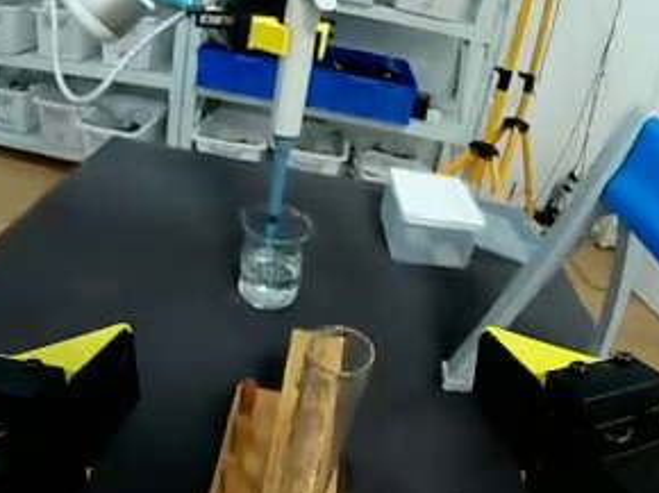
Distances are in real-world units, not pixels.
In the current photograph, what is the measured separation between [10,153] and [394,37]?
205.2cm

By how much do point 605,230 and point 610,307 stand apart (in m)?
2.492

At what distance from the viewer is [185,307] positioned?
1.433ft

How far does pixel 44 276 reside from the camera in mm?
418

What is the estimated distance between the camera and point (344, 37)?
2.140 meters

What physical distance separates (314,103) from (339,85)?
12.1cm

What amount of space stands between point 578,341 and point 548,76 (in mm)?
2123

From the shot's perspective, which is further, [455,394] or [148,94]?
[148,94]

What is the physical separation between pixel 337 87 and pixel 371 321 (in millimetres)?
1383

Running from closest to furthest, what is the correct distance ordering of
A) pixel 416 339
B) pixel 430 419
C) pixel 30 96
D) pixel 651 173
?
pixel 651 173, pixel 430 419, pixel 416 339, pixel 30 96

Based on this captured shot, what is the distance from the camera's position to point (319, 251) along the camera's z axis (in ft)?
1.833

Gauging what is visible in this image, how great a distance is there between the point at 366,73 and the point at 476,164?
635 millimetres

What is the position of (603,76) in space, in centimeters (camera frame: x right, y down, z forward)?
(149.4, -85.1, 216.1)

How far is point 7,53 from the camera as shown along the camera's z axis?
168.7cm

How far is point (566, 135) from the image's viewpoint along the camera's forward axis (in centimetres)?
233.0

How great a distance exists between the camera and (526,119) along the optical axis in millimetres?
2296

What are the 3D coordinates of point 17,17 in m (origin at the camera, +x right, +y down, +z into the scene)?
(-1.375, -0.947, 1.589)

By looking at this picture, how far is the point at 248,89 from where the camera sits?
1.731 metres

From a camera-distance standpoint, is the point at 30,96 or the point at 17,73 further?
the point at 17,73

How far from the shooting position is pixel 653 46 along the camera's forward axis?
205.3 cm

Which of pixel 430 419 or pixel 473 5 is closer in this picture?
pixel 430 419

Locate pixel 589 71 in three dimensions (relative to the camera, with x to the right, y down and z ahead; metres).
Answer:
(1.390, -0.862, 2.138)

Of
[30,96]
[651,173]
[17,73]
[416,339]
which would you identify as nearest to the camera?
[651,173]
